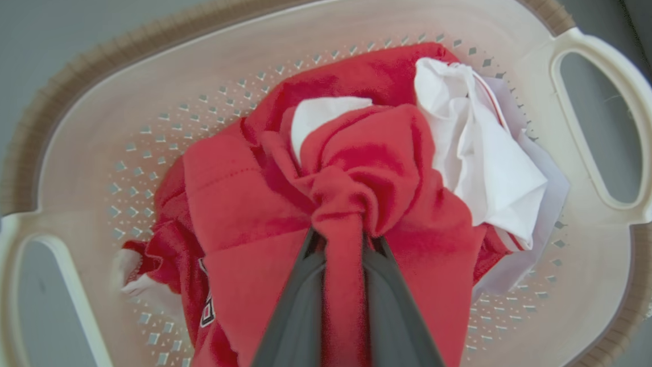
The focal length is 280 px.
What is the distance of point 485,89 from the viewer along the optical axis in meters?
0.18

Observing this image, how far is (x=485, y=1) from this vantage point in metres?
0.16

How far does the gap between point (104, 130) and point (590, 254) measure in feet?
0.95

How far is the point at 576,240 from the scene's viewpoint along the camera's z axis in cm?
16.3

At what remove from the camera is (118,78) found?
0.450ft

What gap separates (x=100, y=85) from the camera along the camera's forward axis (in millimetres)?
135

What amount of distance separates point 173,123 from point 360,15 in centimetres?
13.7

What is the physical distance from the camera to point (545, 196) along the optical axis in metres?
0.18

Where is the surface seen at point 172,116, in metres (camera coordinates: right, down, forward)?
(-0.098, -0.043, 0.181)

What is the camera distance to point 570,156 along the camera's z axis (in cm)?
15.8

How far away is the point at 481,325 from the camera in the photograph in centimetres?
17.5

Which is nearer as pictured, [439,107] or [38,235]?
[38,235]

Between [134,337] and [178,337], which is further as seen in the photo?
[178,337]

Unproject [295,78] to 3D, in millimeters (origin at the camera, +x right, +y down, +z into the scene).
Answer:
(-20, -69, 185)

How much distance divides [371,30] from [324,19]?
0.122 feet

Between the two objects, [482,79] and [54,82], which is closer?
[54,82]

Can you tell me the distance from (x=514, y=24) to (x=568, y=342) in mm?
182

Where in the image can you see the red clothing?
[243,204]
